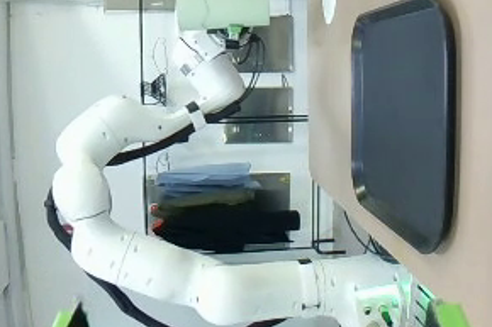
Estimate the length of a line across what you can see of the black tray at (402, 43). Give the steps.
True size ≈ 26.2 cm
Opposite edges: (403, 2), (403, 238)
Size in pixels = 238 − 2 = 236 px
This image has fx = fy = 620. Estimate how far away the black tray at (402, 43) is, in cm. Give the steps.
Depth = focal length × true size / size in pixels = 620 × 26.2 / 236 = 68.8 cm
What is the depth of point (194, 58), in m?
1.238
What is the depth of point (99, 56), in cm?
434.3
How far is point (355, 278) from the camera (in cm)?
110.3
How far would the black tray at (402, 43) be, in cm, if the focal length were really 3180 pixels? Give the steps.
Depth = focal length × true size / size in pixels = 3180 × 26.2 / 236 = 353.0 cm
